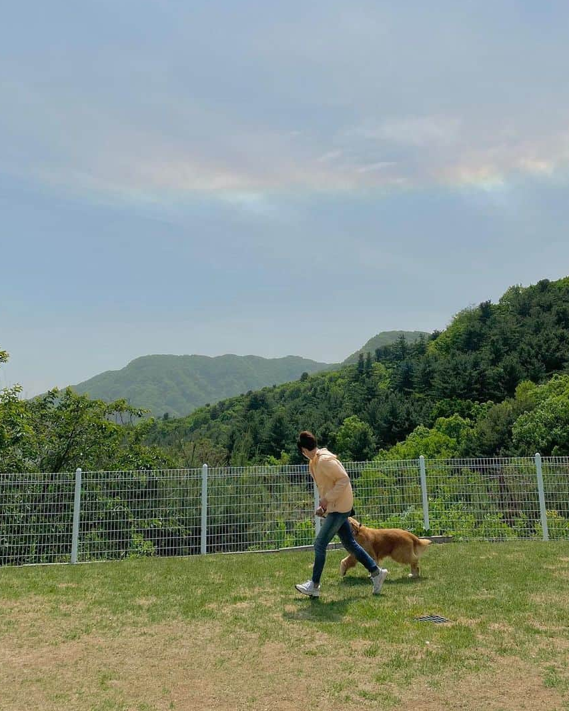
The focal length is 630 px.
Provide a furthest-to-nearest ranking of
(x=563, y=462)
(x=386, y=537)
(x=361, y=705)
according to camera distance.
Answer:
(x=563, y=462)
(x=386, y=537)
(x=361, y=705)

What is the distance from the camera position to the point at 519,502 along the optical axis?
1108 centimetres

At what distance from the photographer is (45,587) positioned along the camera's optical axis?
297 inches

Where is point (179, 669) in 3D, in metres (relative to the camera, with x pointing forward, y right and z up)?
(4.60, -0.75, -2.23)

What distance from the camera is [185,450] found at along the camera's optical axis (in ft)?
75.2

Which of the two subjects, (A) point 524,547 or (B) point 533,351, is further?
(B) point 533,351

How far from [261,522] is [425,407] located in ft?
127

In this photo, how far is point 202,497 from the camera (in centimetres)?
1001

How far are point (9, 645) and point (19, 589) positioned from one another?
2.28 metres

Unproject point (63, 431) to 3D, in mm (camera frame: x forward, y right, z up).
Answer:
(15543, -5416, -1850)

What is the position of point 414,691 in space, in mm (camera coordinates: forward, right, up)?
(4065, 816, -2102)

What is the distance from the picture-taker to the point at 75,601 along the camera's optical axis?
22.1 ft

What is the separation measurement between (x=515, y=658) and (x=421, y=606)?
4.86 feet

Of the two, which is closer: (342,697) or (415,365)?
(342,697)

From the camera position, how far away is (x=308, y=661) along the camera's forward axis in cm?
466

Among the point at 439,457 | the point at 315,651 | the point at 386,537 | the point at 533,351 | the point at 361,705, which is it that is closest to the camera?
the point at 361,705

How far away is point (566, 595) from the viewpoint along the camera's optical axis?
646 centimetres

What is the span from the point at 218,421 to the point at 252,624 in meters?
61.1

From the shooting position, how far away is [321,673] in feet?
14.5

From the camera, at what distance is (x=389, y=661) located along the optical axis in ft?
15.0

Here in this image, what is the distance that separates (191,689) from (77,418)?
12476 mm

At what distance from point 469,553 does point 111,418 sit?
37.8 ft
